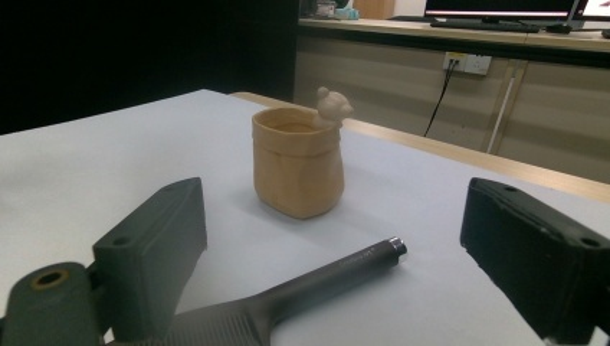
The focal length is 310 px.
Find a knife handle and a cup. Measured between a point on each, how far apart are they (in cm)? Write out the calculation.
Knife handle: pixel (338, 268), depth ~ 19.9 cm
Cup: pixel (298, 172), depth ~ 24.8 cm
Gap in the image plane ~ 6.7 cm
Depth gap = 24.8 - 19.9 = 4.9 cm
Total distance = sqrt(gap in the image plane**2 + depth gap**2) = sqrt(6.7**2 + 4.9**2) = 8.3 cm
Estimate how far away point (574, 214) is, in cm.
28.4
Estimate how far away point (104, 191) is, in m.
0.30
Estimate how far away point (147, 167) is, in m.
0.34
